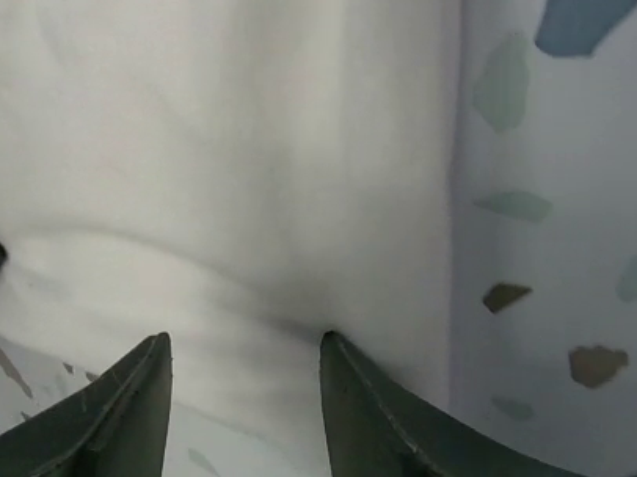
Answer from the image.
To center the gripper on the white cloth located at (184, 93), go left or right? left
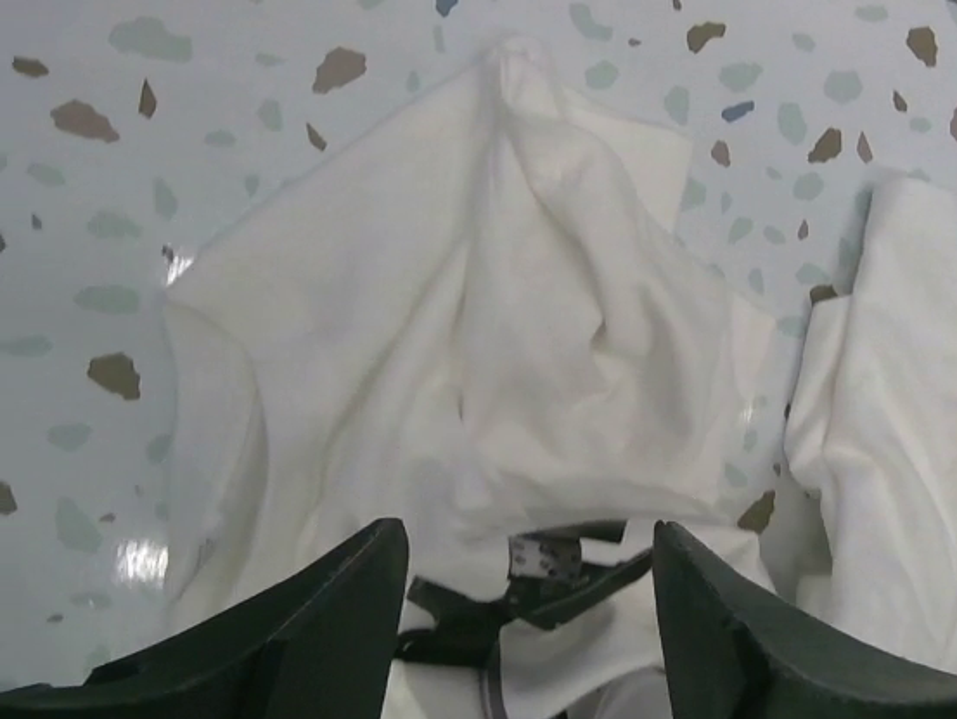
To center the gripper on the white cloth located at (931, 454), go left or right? right
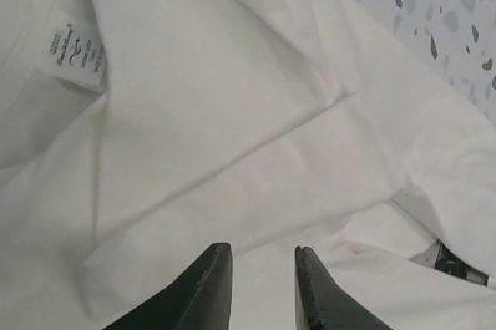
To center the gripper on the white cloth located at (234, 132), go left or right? left
